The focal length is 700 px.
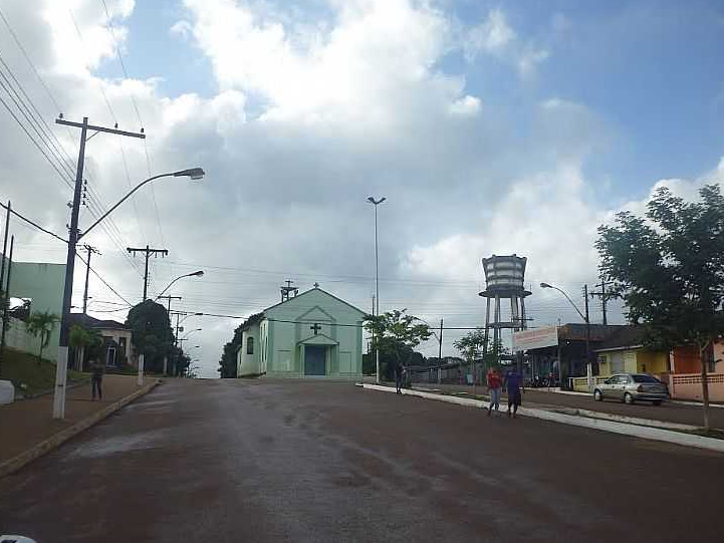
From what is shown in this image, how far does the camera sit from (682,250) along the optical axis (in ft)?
56.3

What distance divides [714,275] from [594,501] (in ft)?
34.0

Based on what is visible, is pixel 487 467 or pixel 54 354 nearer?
pixel 487 467

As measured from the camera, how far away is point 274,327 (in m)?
64.0

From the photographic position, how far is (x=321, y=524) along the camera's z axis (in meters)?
7.63

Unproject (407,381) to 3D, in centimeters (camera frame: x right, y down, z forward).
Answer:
(257, 631, 4000)

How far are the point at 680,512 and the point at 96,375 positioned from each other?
21559 millimetres

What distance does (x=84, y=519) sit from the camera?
7.95 metres

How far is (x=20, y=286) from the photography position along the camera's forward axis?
35728 mm

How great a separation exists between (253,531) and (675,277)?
13.9 meters

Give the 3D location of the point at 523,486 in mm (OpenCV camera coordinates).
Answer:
(2285, 3041, 9936)

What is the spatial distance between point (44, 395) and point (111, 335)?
149 feet

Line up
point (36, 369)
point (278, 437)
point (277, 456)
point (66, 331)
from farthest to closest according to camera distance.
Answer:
point (36, 369) → point (66, 331) → point (278, 437) → point (277, 456)

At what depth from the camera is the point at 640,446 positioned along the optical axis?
49.5 feet

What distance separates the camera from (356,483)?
33.1 ft

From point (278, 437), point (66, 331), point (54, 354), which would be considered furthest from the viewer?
point (54, 354)

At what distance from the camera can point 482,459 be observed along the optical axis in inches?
491

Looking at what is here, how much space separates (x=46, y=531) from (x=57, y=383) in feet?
37.7

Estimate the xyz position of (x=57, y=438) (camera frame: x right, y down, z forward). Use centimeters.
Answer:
(-661, 362, 1505)

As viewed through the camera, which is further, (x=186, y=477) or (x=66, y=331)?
(x=66, y=331)

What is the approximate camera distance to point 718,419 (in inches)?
904

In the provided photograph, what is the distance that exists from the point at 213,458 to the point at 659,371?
35.0 metres

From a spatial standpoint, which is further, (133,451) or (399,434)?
(399,434)
